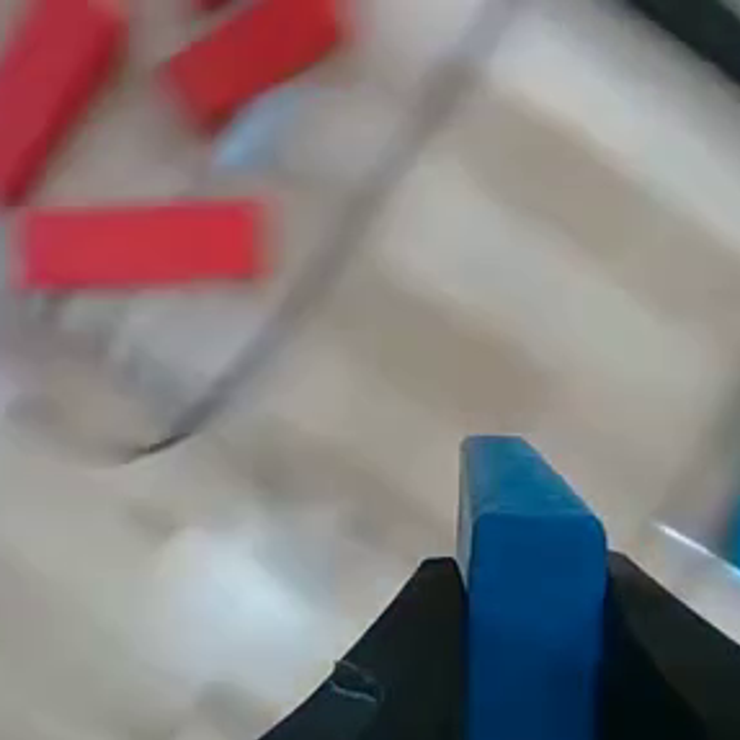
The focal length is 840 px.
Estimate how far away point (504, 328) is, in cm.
34.2
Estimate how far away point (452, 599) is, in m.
0.09
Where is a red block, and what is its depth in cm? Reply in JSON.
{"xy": [60, 55], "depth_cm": 30.8}
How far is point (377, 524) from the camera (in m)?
0.34
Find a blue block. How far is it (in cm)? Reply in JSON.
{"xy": [529, 529], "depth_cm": 8.9}
